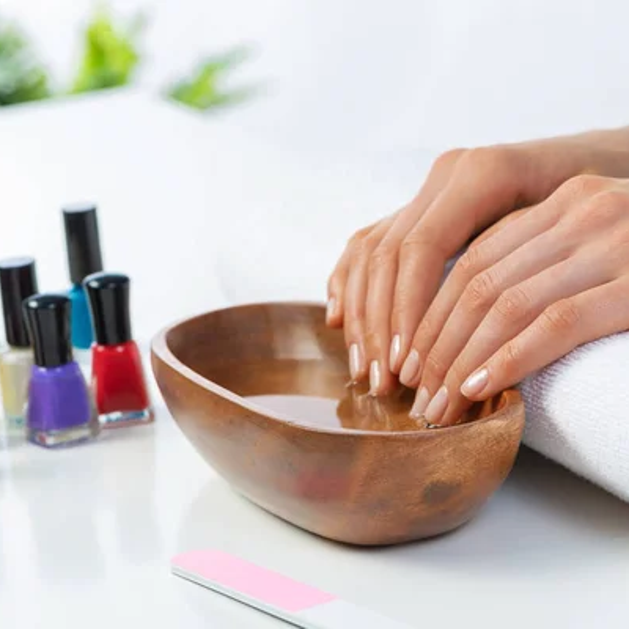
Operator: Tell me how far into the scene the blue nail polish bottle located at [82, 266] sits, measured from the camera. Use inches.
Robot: 39.5 in.
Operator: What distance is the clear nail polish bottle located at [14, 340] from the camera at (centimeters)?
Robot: Estimated at 92.6 cm.
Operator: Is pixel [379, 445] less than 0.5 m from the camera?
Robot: No.
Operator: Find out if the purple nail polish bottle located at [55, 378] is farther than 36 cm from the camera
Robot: Yes.
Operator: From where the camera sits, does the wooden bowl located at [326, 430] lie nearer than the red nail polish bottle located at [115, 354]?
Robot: Yes.
